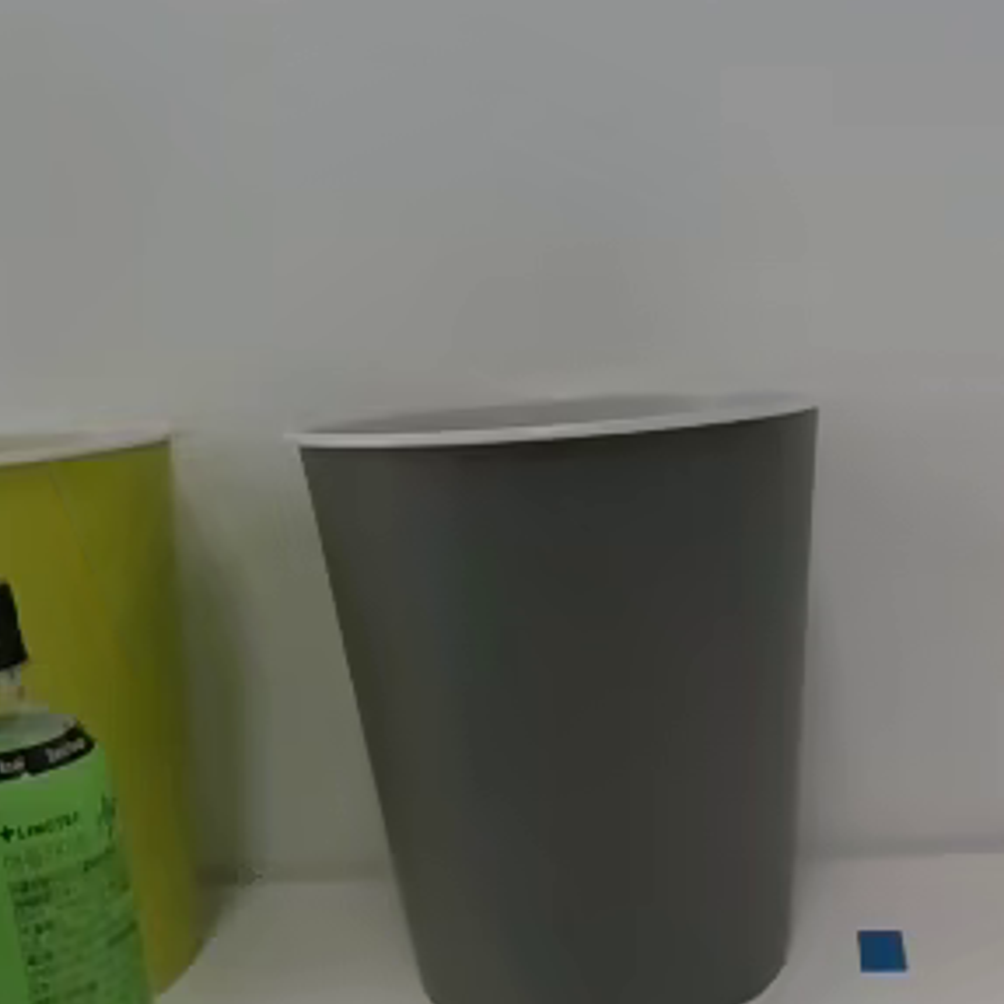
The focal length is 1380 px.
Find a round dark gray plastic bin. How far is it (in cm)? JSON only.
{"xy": [578, 697], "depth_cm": 46.5}
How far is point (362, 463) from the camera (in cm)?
45.1
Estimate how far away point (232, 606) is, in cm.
65.5
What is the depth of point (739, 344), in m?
0.609
